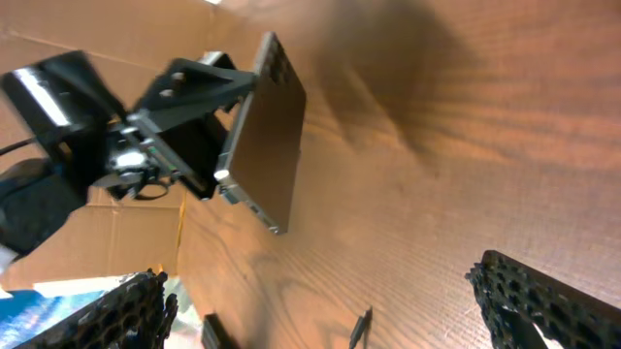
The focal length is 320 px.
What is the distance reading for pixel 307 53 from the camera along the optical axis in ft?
1.471

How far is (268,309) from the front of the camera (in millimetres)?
475

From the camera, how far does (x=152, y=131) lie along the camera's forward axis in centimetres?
22.2

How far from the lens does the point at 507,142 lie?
21.7cm

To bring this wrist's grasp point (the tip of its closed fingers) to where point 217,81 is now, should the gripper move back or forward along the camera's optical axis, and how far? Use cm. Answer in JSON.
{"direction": "forward", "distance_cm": 13.4}

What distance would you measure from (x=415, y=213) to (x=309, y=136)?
0.642 ft

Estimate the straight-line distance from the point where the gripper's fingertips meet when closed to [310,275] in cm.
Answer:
31.3

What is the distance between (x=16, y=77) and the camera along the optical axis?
24.7 centimetres

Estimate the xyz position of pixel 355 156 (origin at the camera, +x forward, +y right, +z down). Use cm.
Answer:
(34.5, 5.2, -1.8)

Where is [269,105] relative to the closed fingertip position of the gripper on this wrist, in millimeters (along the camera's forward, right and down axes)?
(143, -29, -86)

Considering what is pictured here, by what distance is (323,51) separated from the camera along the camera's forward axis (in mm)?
414

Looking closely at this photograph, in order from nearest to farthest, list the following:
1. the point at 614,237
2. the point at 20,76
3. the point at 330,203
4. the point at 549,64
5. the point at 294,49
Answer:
1. the point at 614,237
2. the point at 549,64
3. the point at 20,76
4. the point at 330,203
5. the point at 294,49

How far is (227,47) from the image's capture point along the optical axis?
2.468 ft

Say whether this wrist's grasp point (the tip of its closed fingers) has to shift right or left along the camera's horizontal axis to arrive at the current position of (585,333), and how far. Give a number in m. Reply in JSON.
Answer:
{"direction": "right", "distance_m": 0.052}

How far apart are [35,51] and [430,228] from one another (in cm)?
89.8

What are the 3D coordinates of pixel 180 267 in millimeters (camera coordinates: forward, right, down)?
(922, -373, 277)

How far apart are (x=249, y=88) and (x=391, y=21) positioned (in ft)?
0.611

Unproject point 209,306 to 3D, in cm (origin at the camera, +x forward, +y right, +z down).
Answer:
(69.0, -21.7, 29.5)

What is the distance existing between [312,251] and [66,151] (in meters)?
0.276

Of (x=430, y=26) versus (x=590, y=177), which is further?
(x=430, y=26)

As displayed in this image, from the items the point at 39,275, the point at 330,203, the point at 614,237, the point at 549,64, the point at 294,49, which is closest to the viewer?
the point at 614,237

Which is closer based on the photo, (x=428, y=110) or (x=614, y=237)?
(x=614, y=237)

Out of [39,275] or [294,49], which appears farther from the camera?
[39,275]

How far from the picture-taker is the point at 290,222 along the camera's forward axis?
44.5cm

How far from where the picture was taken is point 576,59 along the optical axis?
7.46 inches

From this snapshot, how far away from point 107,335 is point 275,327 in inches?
16.67
